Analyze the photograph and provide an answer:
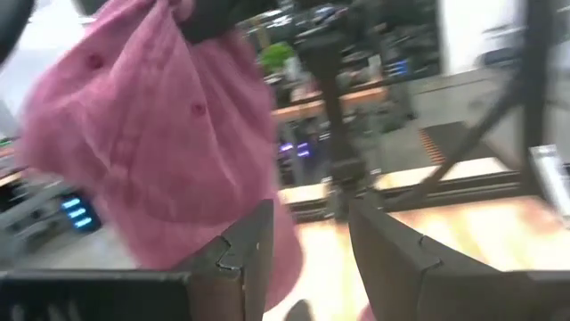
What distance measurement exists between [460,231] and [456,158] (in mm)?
148

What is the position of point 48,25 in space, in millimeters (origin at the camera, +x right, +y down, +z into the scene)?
(-3229, -1867, 3867)

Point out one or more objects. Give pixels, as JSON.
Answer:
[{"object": "hanging pink hat", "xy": [152, 134]}]

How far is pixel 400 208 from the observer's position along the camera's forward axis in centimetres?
65.8

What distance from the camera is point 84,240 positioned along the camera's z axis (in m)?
2.96

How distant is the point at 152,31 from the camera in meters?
0.18

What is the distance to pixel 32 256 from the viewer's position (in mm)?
2947

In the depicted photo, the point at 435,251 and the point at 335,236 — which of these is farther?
the point at 335,236

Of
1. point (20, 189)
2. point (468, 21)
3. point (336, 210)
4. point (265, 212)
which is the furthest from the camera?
point (468, 21)

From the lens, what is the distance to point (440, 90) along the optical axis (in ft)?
13.22

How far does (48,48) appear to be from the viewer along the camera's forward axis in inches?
151.31

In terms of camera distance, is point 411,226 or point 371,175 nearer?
point 411,226

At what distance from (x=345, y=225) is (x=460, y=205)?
9.78 inches

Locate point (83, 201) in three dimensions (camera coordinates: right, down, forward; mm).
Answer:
(-2205, 408, 3092)

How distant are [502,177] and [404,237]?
0.71 metres

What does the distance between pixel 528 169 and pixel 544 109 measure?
0.12 metres

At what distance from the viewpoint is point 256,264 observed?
72 millimetres

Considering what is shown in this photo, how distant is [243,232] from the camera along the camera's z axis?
0.250ft
